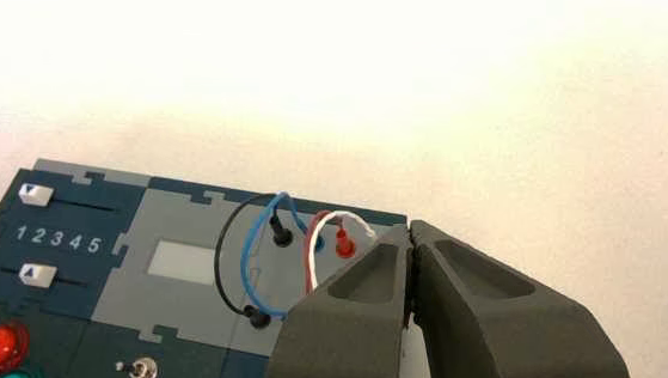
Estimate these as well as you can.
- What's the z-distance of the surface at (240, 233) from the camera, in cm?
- 37.2cm.
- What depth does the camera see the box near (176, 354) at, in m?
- 0.342m.
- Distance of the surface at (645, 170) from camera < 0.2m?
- No.
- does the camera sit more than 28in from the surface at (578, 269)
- No.
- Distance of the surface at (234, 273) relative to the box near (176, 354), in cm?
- 6.1cm.
